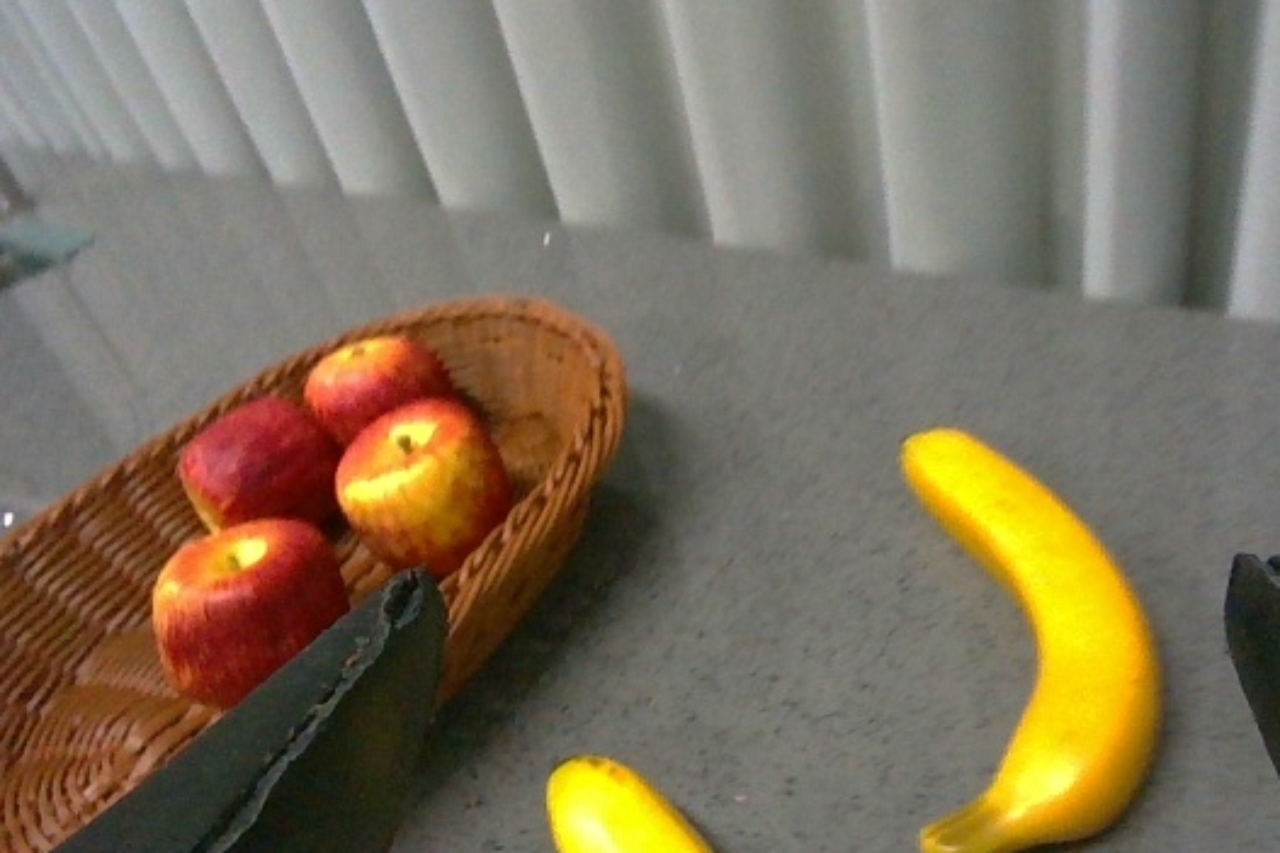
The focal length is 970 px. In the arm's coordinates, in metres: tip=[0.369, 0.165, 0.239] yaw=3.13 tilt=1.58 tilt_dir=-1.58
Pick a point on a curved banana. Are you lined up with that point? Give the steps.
Curved banana: at (1072, 771)
Where the gripper would land if it went straight down: below the picture
Offset right in the picture: about 0.057 m
Offset up in the picture: about 0.109 m
Picture right, in the arm's axes = (cos(yaw), sin(yaw)) = (cos(3.13), sin(3.13)) = (-1.000, 0.012)
Picture up, in the arm's axes = (-sin(yaw), cos(yaw)) = (-0.012, -1.000)
Move = offset right * picture right + offset up * picture up = 0.057 * (-1.000, 0.012) + 0.109 * (-0.012, -1.000) = (-0.058, -0.108) m
Target = tip + move = (0.369, 0.165) + (-0.058, -0.108) = (0.311, 0.057) m
Length of the move = sqrt((-0.058)^2 + (-0.108)^2) = 0.123 m
Lined up (within 0.02 m)? 0.123 >= 0.02, so no
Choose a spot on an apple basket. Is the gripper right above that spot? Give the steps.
Apple basket: at (61, 708)
Where the gripper would land if it went straight down: below the picture
Offset right in the picture: about -0.338 m
Offset up in the picture: about 0.206 m
Picture right, in the arm's axes = (cos(yaw), sin(yaw)) = (cos(3.13), sin(3.13)) = (-1.000, 0.012)
Picture up, in the arm's axes = (-sin(yaw), cos(yaw)) = (-0.012, -1.000)
Move = offset right * picture right + offset up * picture up = -0.338 * (-1.000, 0.012) + 0.206 * (-0.012, -1.000) = (0.336, -0.210) m
Target = tip + move = (0.369, 0.165) + (0.336, -0.210) = (0.705, -0.045) m
Length of the move = sqrt(0.336^2 + (-0.210)^2) = 0.396 m
Lined up (within 0.02 m)? 0.396 >= 0.02, so no
